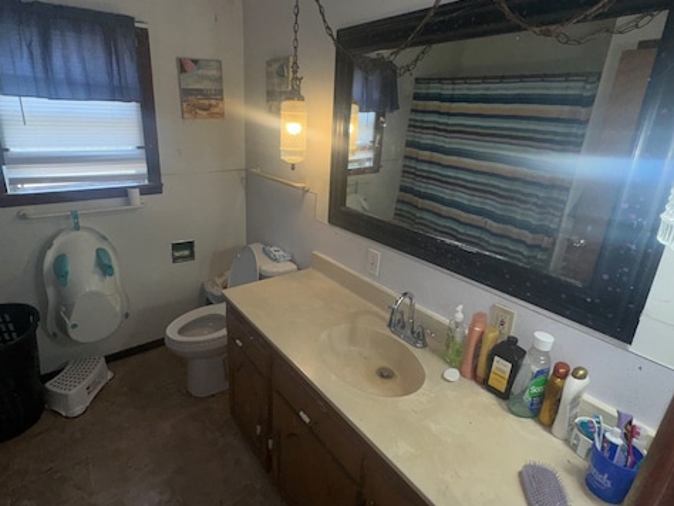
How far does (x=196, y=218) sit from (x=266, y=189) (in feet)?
1.73

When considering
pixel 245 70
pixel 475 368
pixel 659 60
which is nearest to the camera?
pixel 659 60

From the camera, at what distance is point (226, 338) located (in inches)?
71.2

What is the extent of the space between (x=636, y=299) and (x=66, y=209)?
2.41 metres

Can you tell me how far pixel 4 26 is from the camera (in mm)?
1402

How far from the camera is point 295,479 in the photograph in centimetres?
140

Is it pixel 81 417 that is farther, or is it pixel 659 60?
pixel 81 417

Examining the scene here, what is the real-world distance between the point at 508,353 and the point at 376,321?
0.51 m

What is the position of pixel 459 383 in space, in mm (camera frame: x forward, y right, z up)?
(1187, 378, -403)

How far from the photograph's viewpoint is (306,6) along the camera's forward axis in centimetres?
160

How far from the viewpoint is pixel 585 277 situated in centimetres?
98

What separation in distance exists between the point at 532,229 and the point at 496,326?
32cm

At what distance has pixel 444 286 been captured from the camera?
4.31ft

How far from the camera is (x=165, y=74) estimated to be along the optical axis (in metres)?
1.90

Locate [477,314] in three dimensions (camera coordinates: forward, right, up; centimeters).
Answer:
(118, 43, -19)

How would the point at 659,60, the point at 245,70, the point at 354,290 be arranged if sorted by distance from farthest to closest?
the point at 245,70 > the point at 354,290 > the point at 659,60

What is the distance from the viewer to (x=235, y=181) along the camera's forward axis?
7.75 ft

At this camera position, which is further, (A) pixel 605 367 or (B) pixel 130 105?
(B) pixel 130 105

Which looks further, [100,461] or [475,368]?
[100,461]

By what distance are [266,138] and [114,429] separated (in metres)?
1.81

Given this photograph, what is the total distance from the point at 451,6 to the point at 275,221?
4.70 feet

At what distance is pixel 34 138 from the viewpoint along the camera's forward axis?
1.66 m

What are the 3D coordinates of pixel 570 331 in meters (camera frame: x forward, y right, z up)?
(1.03, 0.62, -0.21)
